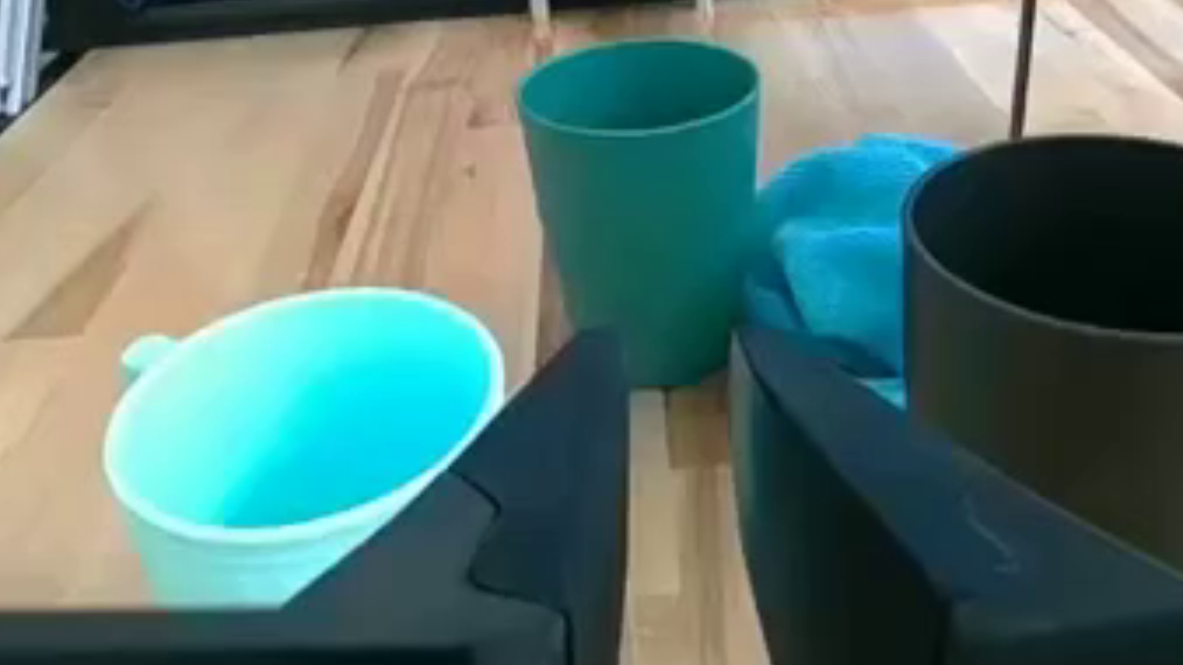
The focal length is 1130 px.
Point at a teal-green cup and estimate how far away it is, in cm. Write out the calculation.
Position in the image: (656, 281)
Edges: (638, 43), (638, 383)
Size in the image = 383 - 43 = 340 px
Physical size: about 11.5 cm
Depth = focal length * physical size / size in the image = 1130 * 11.5 / 340 = 38.2 cm
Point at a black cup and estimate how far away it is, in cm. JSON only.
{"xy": [1125, 267], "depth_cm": 24.1}
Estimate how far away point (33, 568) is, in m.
0.335
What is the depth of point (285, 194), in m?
0.542
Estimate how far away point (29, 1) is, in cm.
70.1
